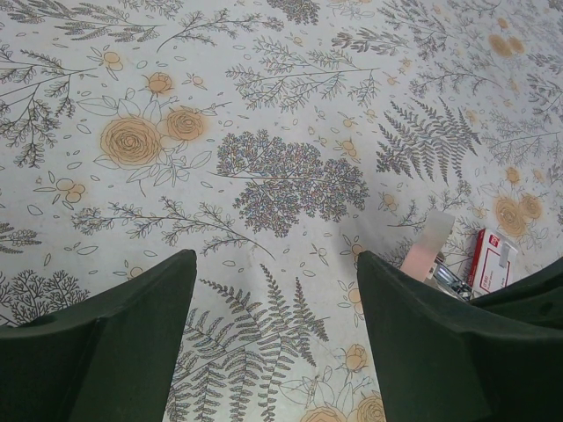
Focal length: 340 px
| lateral correction for the box at (491, 274) | right by 187 mm |
| the box at (491, 274) depth | 298 mm |
